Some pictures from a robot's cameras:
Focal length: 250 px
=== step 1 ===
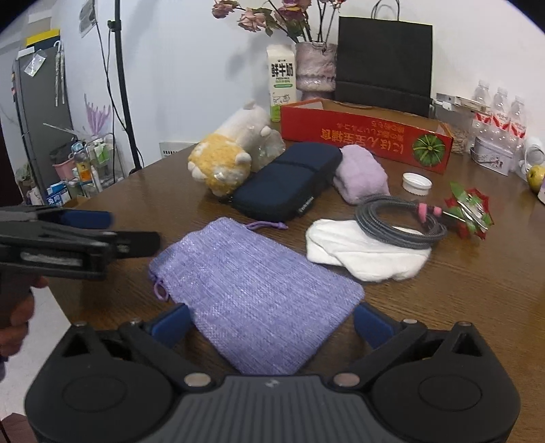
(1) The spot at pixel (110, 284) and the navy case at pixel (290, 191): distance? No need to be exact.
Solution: approx. 182 mm
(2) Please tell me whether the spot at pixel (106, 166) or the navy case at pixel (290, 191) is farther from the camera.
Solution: the spot at pixel (106, 166)
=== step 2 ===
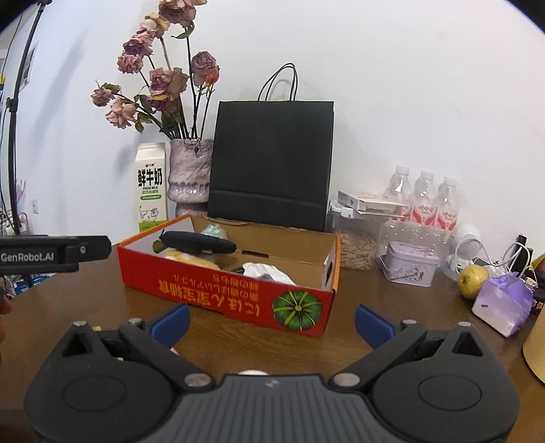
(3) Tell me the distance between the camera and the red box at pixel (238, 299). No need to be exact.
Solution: approx. 304 mm
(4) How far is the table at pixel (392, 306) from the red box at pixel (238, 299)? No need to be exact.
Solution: approx. 246 mm
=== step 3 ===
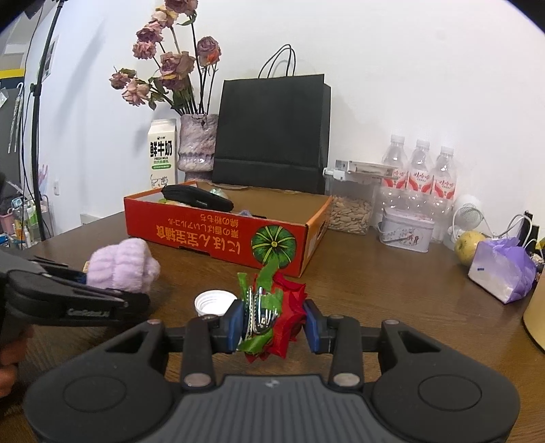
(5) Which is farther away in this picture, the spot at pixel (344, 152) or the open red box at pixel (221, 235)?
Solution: the spot at pixel (344, 152)
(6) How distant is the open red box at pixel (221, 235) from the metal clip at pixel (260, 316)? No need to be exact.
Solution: approx. 217 mm
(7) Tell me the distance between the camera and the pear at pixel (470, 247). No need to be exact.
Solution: approx. 355 mm
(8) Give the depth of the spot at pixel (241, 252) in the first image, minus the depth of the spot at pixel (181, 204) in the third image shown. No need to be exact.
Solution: -188 mm
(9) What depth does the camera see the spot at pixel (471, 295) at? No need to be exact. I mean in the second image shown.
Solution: approx. 366 mm
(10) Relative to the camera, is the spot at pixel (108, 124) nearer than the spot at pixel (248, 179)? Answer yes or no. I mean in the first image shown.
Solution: no
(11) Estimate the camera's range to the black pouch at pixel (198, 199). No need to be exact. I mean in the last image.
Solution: approx. 394 mm
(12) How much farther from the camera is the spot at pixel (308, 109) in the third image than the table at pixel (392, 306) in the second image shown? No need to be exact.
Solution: 74 mm
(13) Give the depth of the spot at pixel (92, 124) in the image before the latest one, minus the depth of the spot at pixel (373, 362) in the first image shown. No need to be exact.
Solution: 637 mm
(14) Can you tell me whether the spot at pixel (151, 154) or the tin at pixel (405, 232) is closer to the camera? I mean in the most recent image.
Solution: the tin at pixel (405, 232)
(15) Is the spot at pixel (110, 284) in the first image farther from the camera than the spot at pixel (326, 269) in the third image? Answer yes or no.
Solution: no
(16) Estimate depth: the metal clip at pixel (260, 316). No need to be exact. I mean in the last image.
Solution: approx. 129 mm
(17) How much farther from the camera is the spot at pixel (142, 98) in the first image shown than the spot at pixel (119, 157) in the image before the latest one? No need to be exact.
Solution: 363 mm
